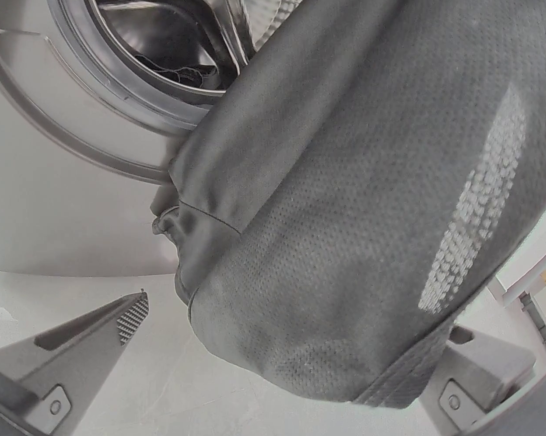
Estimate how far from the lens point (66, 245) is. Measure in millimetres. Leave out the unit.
226
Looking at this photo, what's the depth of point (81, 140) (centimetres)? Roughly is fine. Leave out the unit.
16
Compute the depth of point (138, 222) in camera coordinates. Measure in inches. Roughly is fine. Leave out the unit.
10
